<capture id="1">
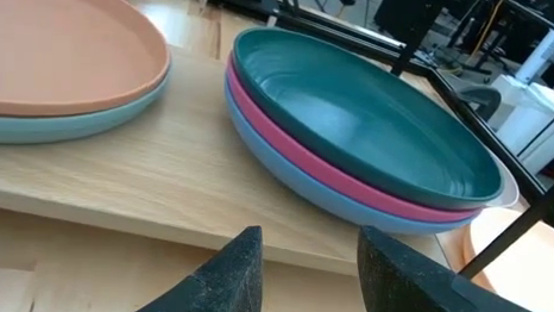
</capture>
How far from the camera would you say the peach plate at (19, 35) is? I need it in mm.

About 258 millimeters from the camera.

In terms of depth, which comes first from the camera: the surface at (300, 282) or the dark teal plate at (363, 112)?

The surface at (300, 282), I think.

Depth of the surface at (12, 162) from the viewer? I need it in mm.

About 177 millimeters from the camera.

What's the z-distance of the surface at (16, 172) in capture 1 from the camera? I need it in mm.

174 millimeters from the camera.

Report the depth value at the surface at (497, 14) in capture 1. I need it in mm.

3451 millimeters.

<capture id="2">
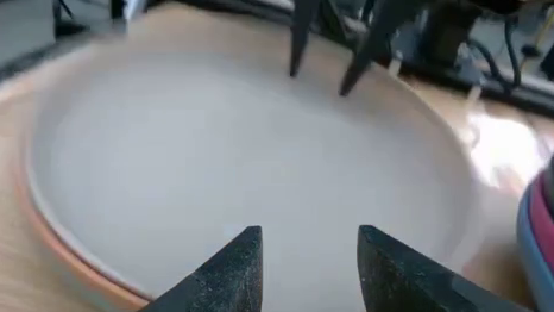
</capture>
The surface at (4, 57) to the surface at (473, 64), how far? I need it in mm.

508 millimeters or so.

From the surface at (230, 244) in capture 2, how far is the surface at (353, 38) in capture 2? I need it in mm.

About 447 millimeters.

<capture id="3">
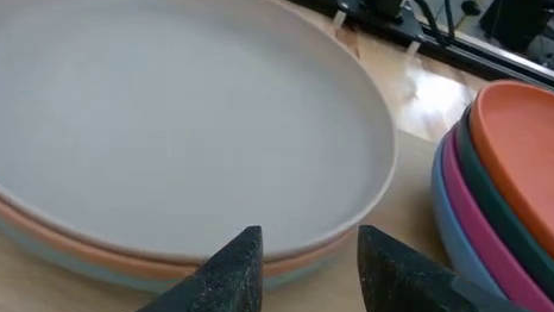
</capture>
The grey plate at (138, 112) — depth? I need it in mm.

It's about 179 millimeters away.

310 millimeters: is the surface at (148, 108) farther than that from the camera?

No

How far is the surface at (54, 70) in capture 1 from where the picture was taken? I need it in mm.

Maybe 243 millimeters.

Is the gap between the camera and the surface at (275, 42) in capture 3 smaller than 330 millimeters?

Yes

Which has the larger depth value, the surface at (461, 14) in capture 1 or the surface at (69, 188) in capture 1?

The surface at (461, 14) in capture 1 is deeper.

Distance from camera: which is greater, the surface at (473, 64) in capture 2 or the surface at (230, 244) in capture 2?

The surface at (473, 64) in capture 2, it's more distant.

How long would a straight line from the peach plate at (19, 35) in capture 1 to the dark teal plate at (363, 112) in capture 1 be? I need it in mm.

It comes to 255 millimeters.

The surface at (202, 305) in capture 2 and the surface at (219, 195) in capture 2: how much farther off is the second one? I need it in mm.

About 111 millimeters further away.

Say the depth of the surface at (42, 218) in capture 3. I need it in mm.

Estimated at 102 millimeters.

